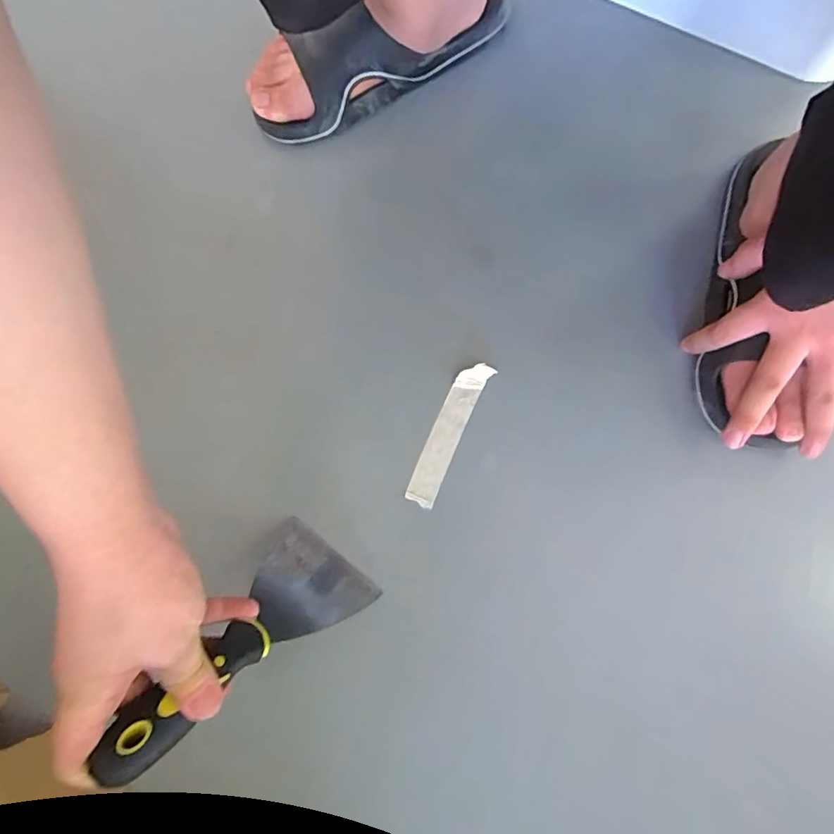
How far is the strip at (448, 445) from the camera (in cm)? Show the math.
Edges: (481, 363), (414, 503)
Real size parallel to the image plane ≈ 13.4 cm
Size in pixels = √((481 - 414)² + (503 - 363)²) = 155 px
Focal length ≈ 510 px
Distance from the camera = focal length · real size / size in pixels = 510 · 13.4 / 155 = 44.1 cm
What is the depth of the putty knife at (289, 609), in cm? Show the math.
Edges: (318, 535), (98, 787)
Real size parallel to the image plane ≈ 22.2 cm
Size in pixels = √((318 - 98)² + (787 - 535)²) = 335 px
Distance from the camera = focal length · real size / size in pixels = 510 · 22.2 / 335 = 33.8 cm
